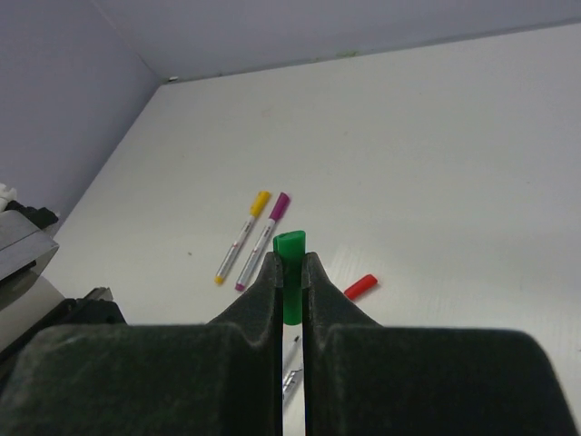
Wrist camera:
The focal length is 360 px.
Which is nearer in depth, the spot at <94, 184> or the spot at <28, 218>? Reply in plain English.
Measured from the camera, the closer of the spot at <94, 184> and the spot at <28, 218> is the spot at <28, 218>.

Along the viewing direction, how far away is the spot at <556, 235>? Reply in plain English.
The z-distance from the camera to the spot at <556, 235> is 320 mm.

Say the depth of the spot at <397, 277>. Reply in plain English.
Relative to the camera, the spot at <397, 277> sits at a depth of 363 mm.

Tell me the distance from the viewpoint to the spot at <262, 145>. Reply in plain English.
From where the picture was taken, the spot at <262, 145> is about 564 mm away.

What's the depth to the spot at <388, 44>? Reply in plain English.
From the look of it, the spot at <388, 44> is 577 mm from the camera.

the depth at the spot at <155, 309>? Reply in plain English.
The estimated depth of the spot at <155, 309> from the camera is 476 mm.

